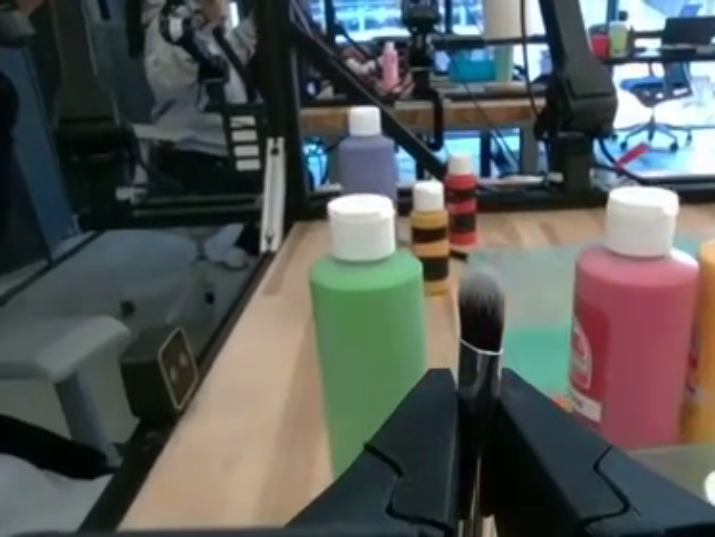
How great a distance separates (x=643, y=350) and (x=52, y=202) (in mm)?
3575

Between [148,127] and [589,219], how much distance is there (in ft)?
5.34

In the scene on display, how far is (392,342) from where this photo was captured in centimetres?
26.5

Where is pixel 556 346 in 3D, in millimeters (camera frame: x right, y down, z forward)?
(153, 59, 463)

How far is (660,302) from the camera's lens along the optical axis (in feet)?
0.76

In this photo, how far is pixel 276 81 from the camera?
75.6 centimetres

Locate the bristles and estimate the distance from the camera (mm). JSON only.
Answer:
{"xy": [480, 307], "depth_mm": 93}

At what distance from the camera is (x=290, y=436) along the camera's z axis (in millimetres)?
388

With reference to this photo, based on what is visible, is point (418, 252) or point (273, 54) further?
point (273, 54)

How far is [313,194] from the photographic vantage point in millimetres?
858

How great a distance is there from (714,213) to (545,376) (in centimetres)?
45.0

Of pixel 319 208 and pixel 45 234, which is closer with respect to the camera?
pixel 319 208

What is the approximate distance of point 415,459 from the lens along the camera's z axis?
7.0cm

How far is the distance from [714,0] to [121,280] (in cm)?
454.1

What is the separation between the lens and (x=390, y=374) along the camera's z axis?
26.9cm

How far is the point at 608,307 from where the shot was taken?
23.9 centimetres

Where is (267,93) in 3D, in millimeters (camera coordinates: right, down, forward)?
(-104, -207, 763)
